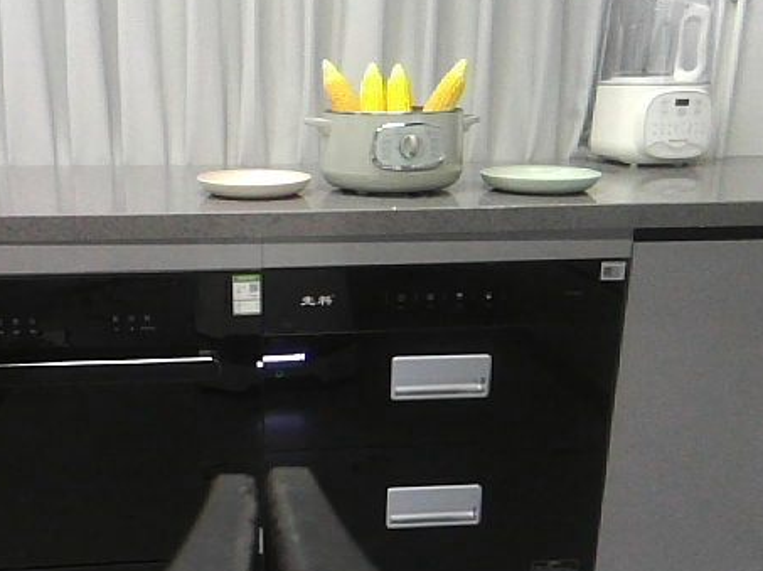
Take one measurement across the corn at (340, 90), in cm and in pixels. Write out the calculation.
Actual size ≈ 8.8 cm
Edge pixels: (331, 62), (348, 110)
Apparent size = √((348 − 331)² + (110 − 62)²) = 51 px
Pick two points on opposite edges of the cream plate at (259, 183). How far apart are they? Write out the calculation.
Actual size ≈ 17.4 cm
Edge pixels: (201, 183), (307, 183)
Apparent size = 307 − 201 = 106 px
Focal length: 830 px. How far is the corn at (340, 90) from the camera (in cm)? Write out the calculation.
Distance = focal length × actual size ÷ apparent size = 830 × 8.8 ÷ 51 = 143.2 cm
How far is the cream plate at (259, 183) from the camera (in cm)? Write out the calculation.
Distance = focal length × actual size ÷ apparent size = 830 × 17.4 ÷ 106 = 136.2 cm
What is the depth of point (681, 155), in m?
1.71
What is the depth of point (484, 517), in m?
1.45
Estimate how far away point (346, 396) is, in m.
1.36
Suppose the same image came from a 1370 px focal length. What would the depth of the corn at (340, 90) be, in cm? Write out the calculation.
Distance = focal length × actual size ÷ apparent size = 1370 × 8.8 ÷ 51 = 236.4 cm
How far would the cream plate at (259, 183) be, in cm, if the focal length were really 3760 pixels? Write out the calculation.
Distance = focal length × actual size ÷ apparent size = 3760 × 17.4 ÷ 106 = 617.2 cm
